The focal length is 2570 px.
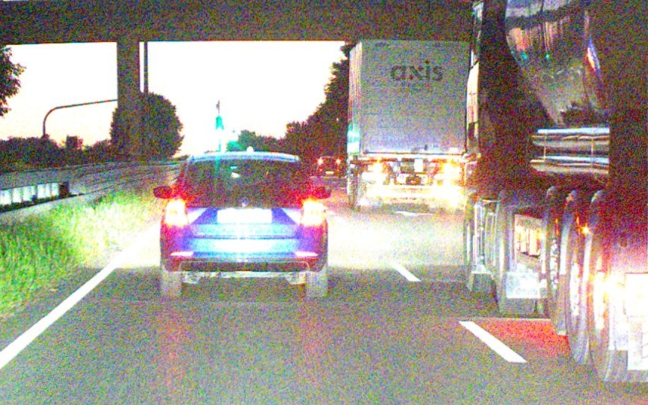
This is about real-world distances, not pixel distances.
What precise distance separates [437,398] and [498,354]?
3.21 m

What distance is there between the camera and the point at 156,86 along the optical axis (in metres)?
75.0

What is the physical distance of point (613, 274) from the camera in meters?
17.3

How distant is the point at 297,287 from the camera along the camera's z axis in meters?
26.3

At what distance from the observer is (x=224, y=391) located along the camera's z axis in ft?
50.9

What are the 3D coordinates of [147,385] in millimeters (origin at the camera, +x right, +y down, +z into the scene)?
(-1094, 1126, 15925)

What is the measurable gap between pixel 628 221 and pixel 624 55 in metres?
1.30

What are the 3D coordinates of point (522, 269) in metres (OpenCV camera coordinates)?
(1.82, 0.60, 23.49)

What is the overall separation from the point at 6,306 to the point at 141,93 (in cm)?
5406

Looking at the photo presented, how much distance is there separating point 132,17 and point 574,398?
59771 millimetres

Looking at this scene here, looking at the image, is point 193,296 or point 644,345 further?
point 193,296

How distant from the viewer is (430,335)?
20.1 metres

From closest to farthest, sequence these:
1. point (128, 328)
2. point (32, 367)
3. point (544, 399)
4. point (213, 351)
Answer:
point (544, 399), point (32, 367), point (213, 351), point (128, 328)

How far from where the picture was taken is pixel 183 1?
7324 cm

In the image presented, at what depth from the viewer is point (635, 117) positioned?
17.8 metres

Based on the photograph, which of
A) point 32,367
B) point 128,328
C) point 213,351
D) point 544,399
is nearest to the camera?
point 544,399

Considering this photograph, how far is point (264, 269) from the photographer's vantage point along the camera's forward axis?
2421cm

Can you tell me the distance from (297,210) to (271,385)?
8.33 meters

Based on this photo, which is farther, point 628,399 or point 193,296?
point 193,296

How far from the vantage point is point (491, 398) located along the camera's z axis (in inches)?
597

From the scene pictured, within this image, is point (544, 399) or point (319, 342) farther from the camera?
point (319, 342)

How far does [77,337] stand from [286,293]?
21.1ft

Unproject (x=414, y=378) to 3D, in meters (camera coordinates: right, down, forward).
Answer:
(0.58, 1.11, 16.38)
